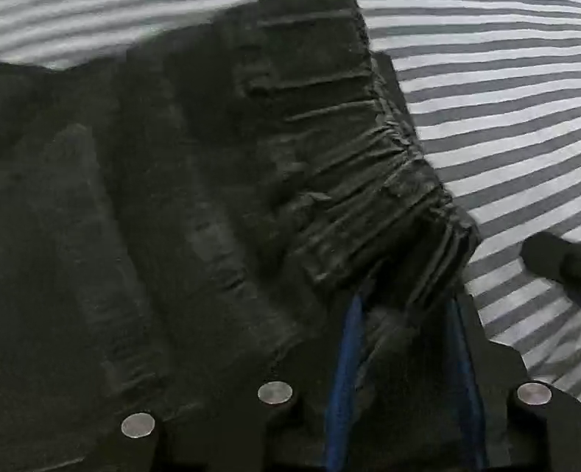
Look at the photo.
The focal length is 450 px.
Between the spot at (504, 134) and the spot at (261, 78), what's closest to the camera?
the spot at (261, 78)
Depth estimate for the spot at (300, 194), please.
153 millimeters
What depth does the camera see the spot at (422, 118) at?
247 millimeters
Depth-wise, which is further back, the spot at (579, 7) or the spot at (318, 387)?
the spot at (579, 7)
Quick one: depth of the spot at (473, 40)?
290 millimeters
